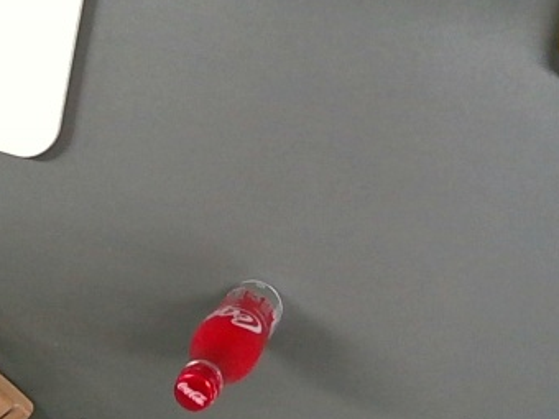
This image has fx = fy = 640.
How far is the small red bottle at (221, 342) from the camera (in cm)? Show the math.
Real span ~ 5.0 cm
Endpoints: (198, 330), (255, 362)
Apparent span = sqrt((255 - 198)**2 + (362 - 330)**2) = 65 px
Depth = focal length * real span / apparent span = 640 * 5.0 / 65 = 49.2 cm
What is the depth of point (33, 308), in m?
0.624
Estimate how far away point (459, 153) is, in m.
0.560
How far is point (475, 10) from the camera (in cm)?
53.9
